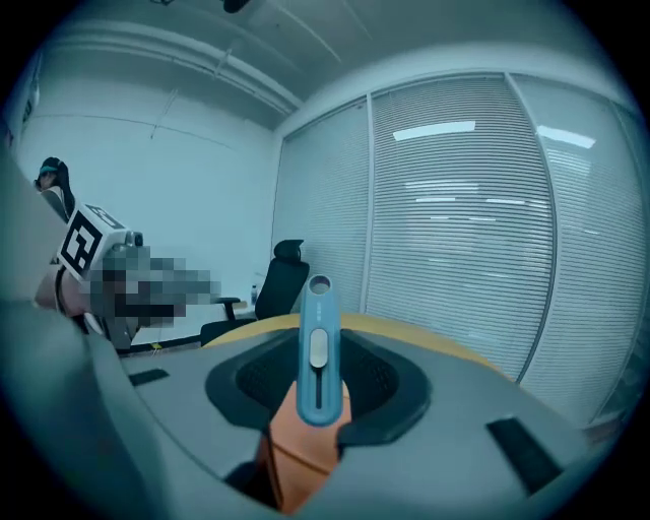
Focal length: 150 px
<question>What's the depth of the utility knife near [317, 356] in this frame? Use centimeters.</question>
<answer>~9.1 cm.</answer>
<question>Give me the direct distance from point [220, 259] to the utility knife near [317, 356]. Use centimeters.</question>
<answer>~173.2 cm.</answer>
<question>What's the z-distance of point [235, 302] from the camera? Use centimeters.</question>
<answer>~111.5 cm.</answer>
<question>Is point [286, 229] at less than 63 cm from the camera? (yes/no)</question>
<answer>No.</answer>
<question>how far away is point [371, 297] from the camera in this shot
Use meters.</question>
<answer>~0.943 m.</answer>
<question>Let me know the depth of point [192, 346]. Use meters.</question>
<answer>~1.149 m.</answer>
